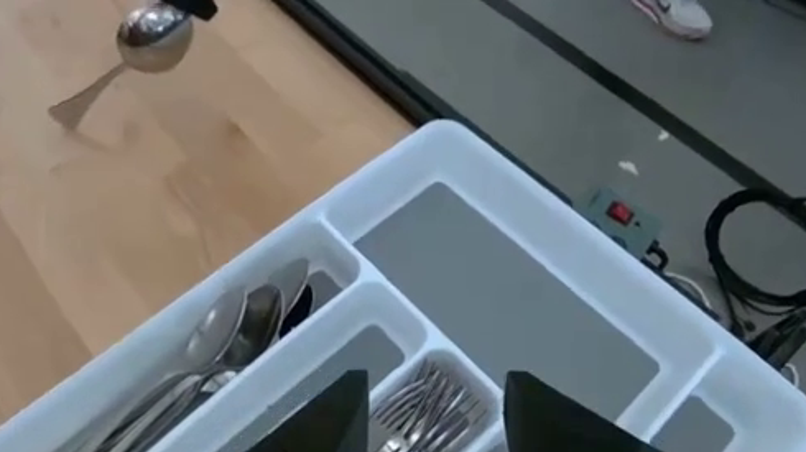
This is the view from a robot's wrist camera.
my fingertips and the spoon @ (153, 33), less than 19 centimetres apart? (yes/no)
no
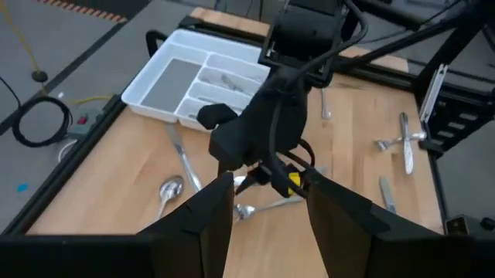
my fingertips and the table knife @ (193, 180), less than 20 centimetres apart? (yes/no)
no
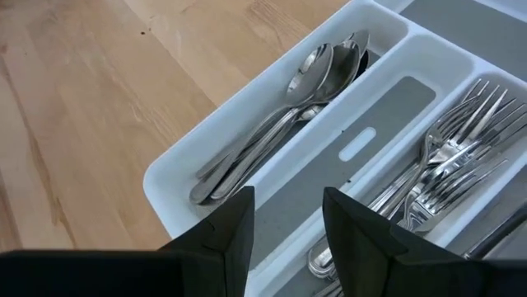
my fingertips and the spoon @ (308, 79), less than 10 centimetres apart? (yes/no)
no
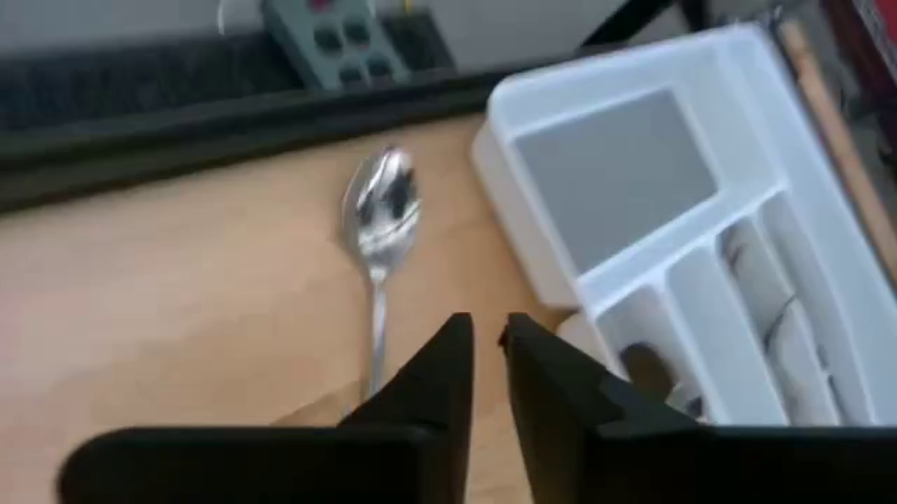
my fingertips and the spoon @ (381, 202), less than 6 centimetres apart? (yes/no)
no
